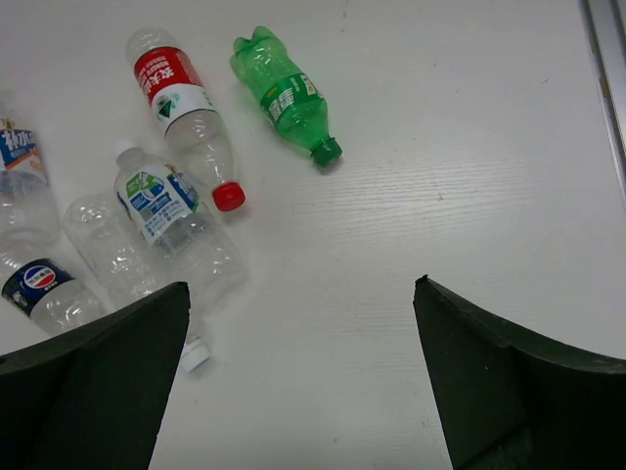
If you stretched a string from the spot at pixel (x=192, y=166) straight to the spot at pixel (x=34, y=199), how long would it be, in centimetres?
20.4 cm
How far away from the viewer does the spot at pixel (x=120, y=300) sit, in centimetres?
38.6 cm
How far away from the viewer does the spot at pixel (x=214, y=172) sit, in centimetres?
39.2 cm
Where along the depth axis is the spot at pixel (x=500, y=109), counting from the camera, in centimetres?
41.5 cm
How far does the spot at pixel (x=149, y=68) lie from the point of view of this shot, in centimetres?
40.8 cm
